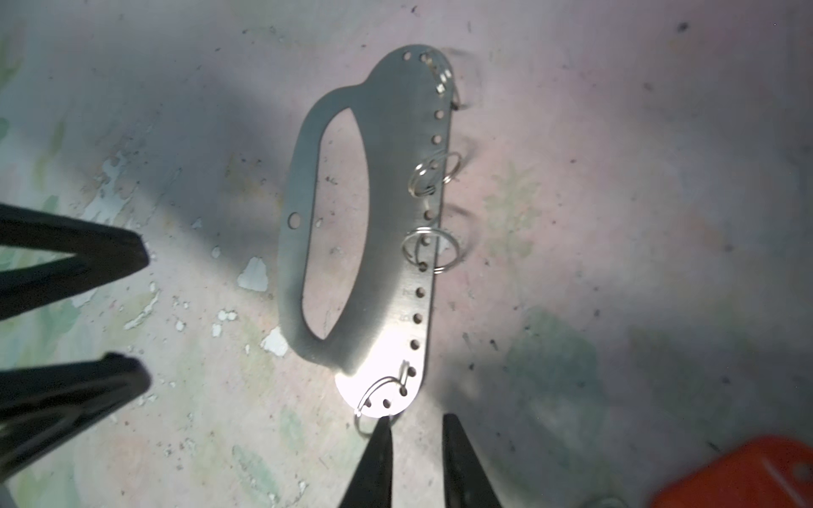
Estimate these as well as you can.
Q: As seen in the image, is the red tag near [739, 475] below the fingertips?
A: yes
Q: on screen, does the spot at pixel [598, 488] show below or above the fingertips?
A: below
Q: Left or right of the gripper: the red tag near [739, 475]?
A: right
